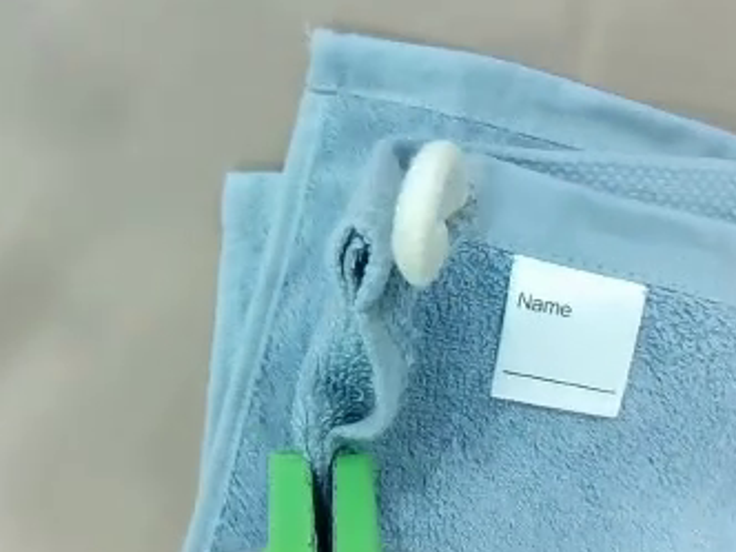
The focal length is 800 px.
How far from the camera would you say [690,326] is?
17.7 cm

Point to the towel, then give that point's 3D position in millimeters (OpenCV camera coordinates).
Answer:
(657, 464), at (70, 45, 181)

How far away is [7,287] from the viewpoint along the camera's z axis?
26.3 cm

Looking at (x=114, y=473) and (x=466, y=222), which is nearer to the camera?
(x=466, y=222)

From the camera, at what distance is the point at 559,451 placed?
0.607 ft

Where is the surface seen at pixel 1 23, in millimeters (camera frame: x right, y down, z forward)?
(-129, -90, 254)

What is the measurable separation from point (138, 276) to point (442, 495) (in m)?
0.120

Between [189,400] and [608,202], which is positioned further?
[189,400]

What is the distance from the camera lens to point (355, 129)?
219 millimetres

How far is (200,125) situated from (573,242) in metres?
0.119

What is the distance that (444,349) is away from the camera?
189mm

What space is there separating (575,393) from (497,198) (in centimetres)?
5.1

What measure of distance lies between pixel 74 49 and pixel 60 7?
17 millimetres

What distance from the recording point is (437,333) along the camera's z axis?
18.9 cm

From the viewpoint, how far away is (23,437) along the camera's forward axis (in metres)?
0.267

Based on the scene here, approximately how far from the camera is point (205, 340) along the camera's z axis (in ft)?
0.798

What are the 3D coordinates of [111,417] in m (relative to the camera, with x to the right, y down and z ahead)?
(-0.085, 0.048, 0.256)

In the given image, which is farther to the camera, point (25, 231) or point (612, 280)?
point (25, 231)
